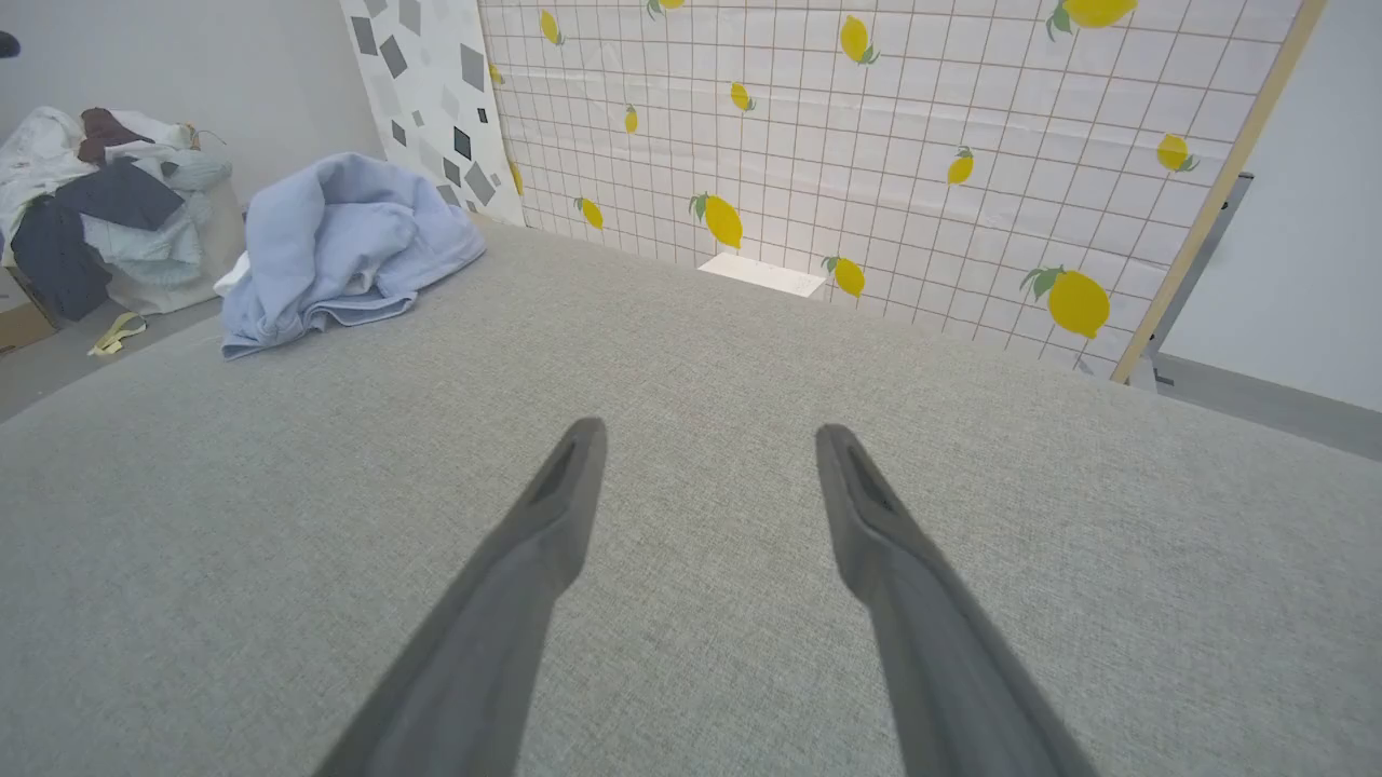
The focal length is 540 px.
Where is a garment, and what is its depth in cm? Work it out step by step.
Location: (335, 236)
Opposite edges: (317, 161), (360, 324)
Apparent size = sqrt((360 - 317)^2 + (324 - 161)^2) = 169 px
True size: about 12.3 cm
Distance = focal length * true size / apparent size = 540 * 12.3 / 169 = 39.3 cm
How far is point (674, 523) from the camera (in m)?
0.243
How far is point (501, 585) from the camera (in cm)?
7.2
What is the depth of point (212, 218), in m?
1.205
